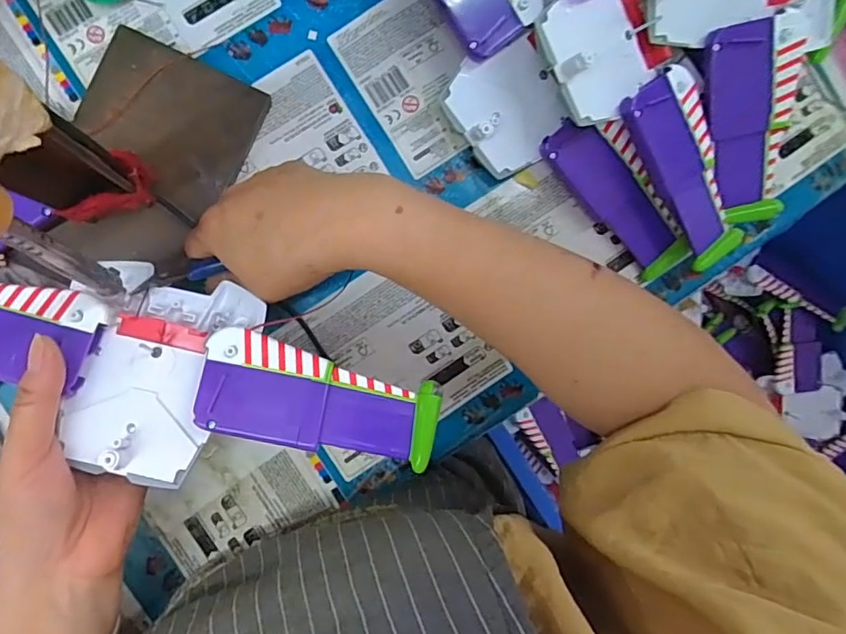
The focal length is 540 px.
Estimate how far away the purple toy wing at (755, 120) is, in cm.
33.5
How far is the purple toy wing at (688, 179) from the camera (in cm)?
33.0
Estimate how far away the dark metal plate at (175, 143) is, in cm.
33.2
